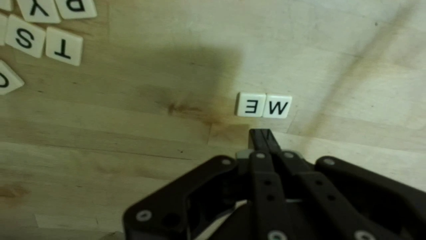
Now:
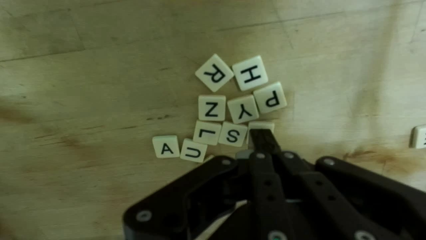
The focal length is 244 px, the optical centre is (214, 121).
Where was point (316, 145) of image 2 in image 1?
[138, 84]
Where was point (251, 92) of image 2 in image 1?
out of view
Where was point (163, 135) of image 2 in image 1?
out of view
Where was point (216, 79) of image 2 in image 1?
out of view
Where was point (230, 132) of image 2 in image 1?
[20, 32]
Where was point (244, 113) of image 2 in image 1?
[37, 8]
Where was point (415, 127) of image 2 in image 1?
[239, 92]
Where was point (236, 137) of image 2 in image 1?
[29, 41]
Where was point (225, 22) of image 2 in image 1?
out of view
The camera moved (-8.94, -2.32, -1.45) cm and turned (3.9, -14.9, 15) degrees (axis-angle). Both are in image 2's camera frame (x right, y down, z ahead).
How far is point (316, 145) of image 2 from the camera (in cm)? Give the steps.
In image 1: (138, 84)
Lens distortion: small
Without the rotation = (138, 84) rotated by (-3.9, 14.9, -15) degrees = (199, 114)
Parallax in x = 199 − 316 = -117 px
Pixels from centre = 199 − 214 = -15 px
Depth = (focal length × move right − pixels from centre × move ahead) / parallax = (244 × (-8.94) − (-15) × (-1.45)) / (-117) = (-2181.36 − 21.75) / (-117) = -2203.11 / (-117) = 18.8 cm
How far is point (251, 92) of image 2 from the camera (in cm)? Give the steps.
In image 1: out of view, so can't triangulate
Depth by eye ≈ 16.6 cm
